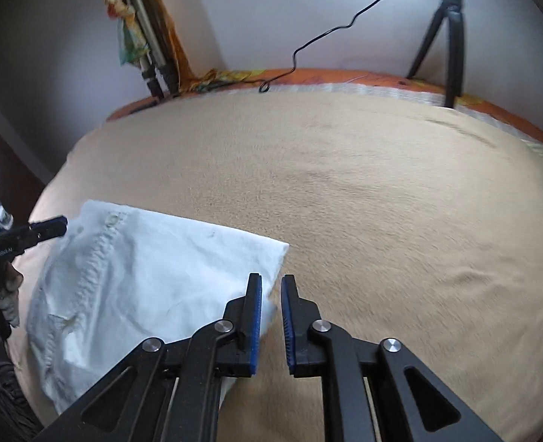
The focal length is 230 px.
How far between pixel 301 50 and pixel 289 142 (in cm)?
30.5

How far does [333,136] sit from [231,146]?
6.6cm

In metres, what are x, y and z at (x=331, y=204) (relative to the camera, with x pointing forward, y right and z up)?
(0.113, 0.030, 0.008)

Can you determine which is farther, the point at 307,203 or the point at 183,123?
the point at 183,123

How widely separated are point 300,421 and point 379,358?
4.6 cm

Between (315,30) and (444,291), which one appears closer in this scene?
(444,291)

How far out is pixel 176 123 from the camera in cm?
18.9

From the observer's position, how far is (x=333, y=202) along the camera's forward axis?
11.4 cm

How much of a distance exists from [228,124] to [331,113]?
7.7 cm

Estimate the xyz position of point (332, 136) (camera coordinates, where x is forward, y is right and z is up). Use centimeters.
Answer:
(13.8, 3.9, 5.4)

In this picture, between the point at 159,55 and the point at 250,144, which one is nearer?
the point at 250,144

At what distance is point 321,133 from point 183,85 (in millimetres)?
380

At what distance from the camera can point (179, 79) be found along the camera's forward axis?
37.0 cm

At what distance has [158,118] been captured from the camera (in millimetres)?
209

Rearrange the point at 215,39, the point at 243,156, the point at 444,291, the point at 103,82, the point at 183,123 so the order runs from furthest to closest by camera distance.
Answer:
the point at 103,82, the point at 215,39, the point at 183,123, the point at 243,156, the point at 444,291

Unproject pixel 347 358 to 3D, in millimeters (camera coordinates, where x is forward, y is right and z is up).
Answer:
(60, 24, -42)

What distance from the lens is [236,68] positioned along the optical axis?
378 mm

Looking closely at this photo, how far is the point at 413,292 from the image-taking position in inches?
3.28

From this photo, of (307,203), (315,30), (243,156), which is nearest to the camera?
(307,203)

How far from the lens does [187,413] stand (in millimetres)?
38

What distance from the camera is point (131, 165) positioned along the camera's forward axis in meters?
0.166

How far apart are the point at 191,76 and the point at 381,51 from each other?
351 millimetres

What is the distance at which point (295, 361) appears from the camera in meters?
0.063
